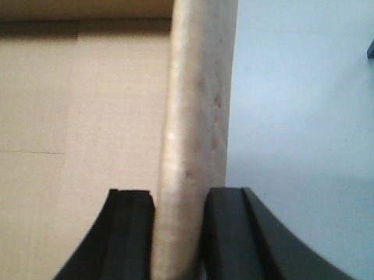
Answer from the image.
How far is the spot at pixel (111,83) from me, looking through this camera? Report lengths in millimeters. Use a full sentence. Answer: In this image, the depth of the spot at pixel (111,83) is roughly 330 millimetres.
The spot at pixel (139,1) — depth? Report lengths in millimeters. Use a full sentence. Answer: Along the camera's viewing axis, the spot at pixel (139,1) is 290 millimetres out.
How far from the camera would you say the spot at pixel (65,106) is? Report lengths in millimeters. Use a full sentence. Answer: The z-distance from the camera to the spot at pixel (65,106) is 339 millimetres.
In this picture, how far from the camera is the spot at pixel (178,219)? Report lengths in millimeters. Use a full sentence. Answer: The range from the camera to the spot at pixel (178,219) is 95 millimetres.
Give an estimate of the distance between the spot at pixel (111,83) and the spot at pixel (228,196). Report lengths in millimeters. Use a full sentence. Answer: As the crow flies, the spot at pixel (111,83) to the spot at pixel (228,196) is 245 millimetres.
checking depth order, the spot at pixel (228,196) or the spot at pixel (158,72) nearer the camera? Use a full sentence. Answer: Measured from the camera, the closer of the spot at pixel (228,196) and the spot at pixel (158,72) is the spot at pixel (228,196).
